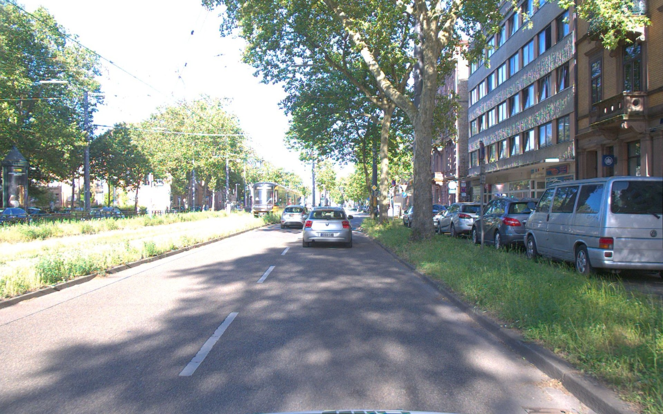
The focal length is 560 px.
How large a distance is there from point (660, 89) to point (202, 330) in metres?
21.7

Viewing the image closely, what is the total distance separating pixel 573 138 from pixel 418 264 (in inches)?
798

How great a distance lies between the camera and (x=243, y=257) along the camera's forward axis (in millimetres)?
16208

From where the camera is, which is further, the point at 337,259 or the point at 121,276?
the point at 337,259

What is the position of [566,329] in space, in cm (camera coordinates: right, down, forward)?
(246, 129, 598)

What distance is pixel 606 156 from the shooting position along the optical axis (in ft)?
83.2

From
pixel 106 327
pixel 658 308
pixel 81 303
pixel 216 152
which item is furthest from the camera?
pixel 216 152

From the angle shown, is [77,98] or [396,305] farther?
[77,98]

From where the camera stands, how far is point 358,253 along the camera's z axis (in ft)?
59.1

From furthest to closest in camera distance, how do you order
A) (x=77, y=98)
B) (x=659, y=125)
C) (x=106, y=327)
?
1. (x=77, y=98)
2. (x=659, y=125)
3. (x=106, y=327)

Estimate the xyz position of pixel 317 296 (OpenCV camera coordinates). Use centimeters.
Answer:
(-33, 150, 945)

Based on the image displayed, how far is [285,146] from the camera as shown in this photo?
206ft

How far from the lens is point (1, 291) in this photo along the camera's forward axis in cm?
831

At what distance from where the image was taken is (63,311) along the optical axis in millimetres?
8065

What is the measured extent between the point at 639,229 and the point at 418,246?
6897 millimetres

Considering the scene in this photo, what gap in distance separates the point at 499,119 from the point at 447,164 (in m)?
21.2

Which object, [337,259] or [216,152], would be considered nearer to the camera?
[337,259]

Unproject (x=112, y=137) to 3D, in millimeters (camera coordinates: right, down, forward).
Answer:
(-24922, -6941, 61775)

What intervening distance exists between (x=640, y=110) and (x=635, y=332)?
20.5 m

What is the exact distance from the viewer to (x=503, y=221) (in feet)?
51.7

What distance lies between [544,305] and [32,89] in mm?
37630

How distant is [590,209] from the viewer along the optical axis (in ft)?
33.6

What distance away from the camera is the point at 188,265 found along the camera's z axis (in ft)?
46.5
